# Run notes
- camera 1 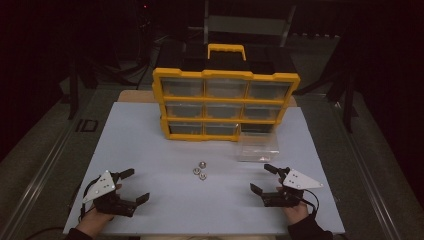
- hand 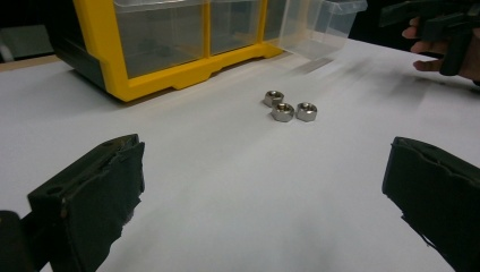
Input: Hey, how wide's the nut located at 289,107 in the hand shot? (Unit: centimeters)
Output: 2.4 centimeters.
